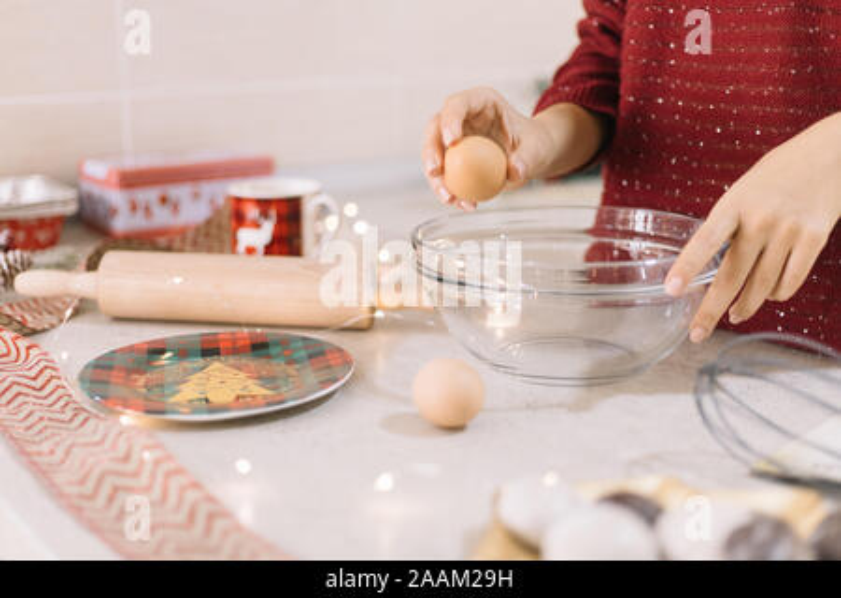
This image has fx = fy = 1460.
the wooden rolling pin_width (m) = 0.06
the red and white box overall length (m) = 0.22
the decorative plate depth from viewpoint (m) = 1.16
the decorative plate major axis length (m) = 0.22
